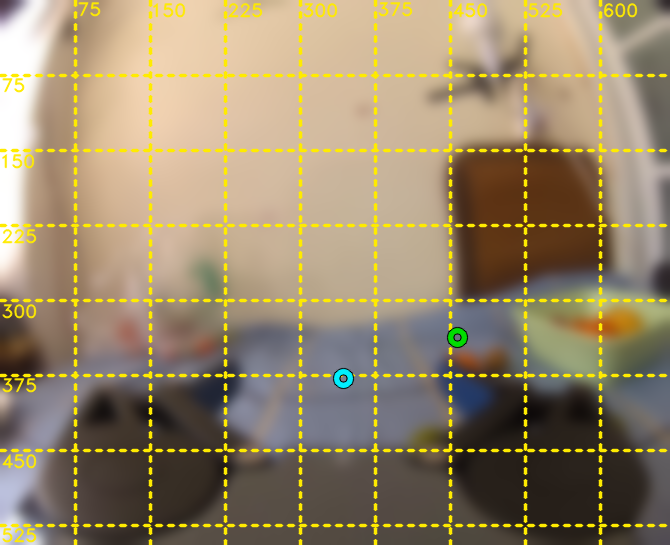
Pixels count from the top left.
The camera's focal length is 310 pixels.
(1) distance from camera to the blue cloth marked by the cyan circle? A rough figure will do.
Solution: 13 inches
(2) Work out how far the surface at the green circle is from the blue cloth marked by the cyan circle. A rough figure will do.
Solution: 7 inches
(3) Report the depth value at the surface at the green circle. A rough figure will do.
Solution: 16 inches
